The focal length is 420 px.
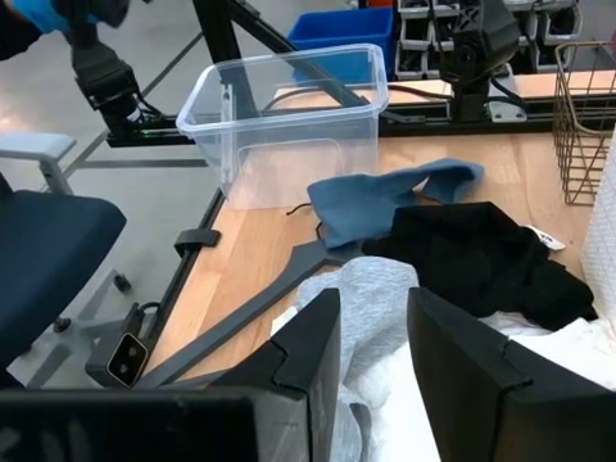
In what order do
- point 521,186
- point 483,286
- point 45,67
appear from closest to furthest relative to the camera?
point 483,286, point 521,186, point 45,67

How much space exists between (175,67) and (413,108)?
329.6 cm

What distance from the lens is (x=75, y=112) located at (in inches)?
120.21

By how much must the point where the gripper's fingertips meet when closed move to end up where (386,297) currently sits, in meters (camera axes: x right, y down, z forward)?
(0.045, 0.032, 0.210)

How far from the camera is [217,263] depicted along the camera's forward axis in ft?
1.792

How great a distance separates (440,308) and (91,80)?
771mm

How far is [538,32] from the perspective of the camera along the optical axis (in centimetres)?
198.9

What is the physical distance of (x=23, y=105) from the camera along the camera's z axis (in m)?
3.235

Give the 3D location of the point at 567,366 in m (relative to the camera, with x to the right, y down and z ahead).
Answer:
(0.207, 0.108, 0.314)

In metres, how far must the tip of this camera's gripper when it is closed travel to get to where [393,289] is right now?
0.222

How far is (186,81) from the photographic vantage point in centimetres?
324.6

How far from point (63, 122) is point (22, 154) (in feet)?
6.780

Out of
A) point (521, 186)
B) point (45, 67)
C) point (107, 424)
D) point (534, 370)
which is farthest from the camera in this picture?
point (45, 67)

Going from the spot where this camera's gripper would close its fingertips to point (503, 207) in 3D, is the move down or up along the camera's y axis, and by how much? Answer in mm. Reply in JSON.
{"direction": "up", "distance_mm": 50}

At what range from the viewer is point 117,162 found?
2.562 m

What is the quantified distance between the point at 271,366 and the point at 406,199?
498mm

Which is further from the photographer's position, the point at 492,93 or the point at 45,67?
the point at 45,67

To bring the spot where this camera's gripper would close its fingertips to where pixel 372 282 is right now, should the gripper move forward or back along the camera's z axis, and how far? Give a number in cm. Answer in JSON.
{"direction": "forward", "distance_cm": 21.4}

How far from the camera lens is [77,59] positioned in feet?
2.232

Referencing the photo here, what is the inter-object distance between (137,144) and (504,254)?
2.239 ft

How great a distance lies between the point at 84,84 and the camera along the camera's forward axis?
0.704 metres

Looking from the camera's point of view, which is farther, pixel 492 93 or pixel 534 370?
pixel 492 93

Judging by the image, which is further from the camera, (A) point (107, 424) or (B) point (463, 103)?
(B) point (463, 103)

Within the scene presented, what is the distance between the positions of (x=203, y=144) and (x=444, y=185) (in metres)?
0.314

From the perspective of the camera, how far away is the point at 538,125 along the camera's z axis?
618 mm

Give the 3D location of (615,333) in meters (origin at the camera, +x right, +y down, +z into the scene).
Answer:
(0.269, 0.089, 0.343)

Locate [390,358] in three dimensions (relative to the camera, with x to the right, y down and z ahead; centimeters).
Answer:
(6.5, 10.0, 32.1)
